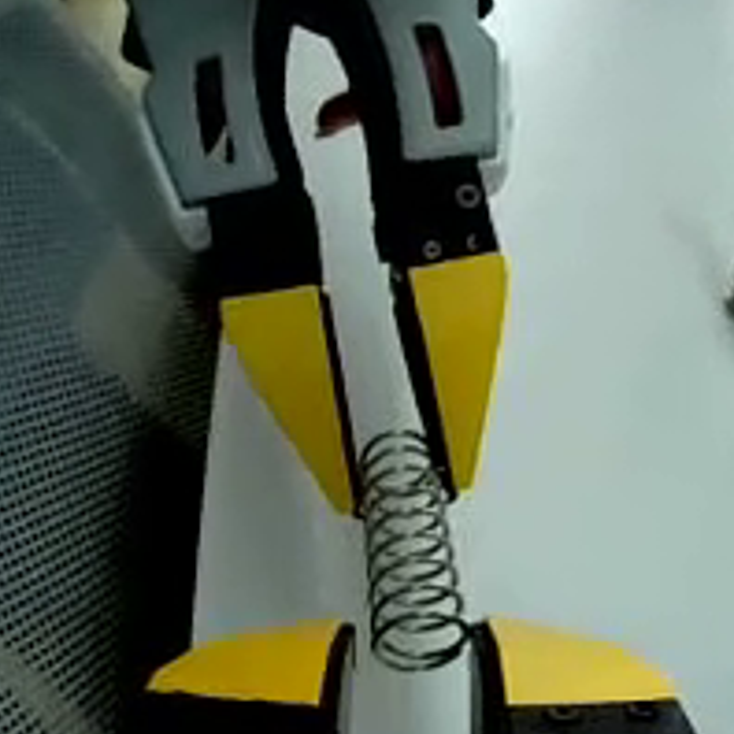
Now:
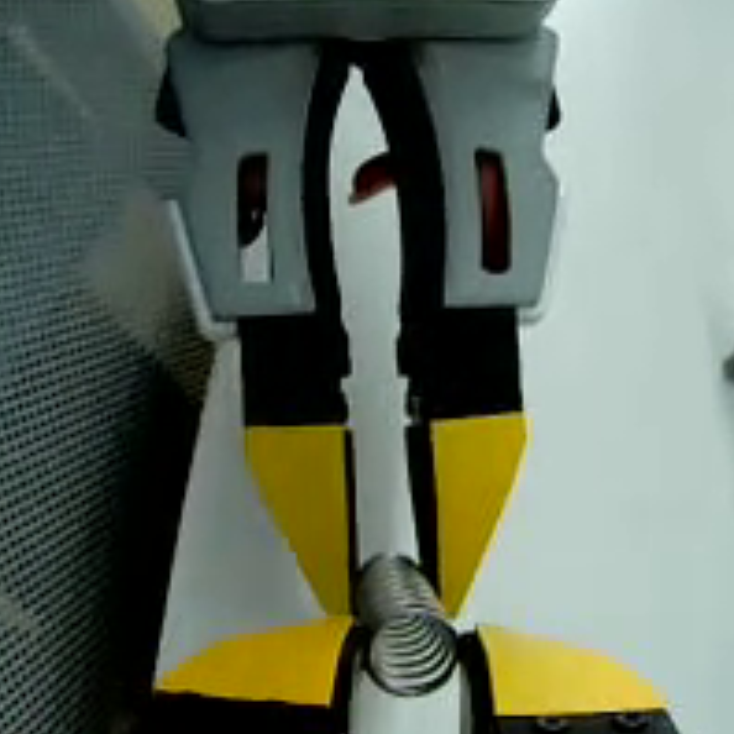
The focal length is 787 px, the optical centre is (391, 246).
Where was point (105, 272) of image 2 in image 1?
[95, 321]
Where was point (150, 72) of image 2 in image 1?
[122, 119]
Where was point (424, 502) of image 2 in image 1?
[427, 401]
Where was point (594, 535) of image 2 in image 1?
[624, 483]
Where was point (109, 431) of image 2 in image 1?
[119, 463]
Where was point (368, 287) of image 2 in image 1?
[359, 291]
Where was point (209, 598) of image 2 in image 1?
[235, 602]
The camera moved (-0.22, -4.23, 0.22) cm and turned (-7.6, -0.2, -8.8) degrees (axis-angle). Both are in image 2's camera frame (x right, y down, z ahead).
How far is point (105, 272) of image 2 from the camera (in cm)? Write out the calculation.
Match in image 1: (95, 321)
Lens distortion: too large to triangulate
Depth ≈ 29.7 cm
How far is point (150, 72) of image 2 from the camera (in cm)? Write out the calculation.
Match in image 1: (122, 119)
Lens distortion: too large to triangulate
Depth ≈ 31.4 cm
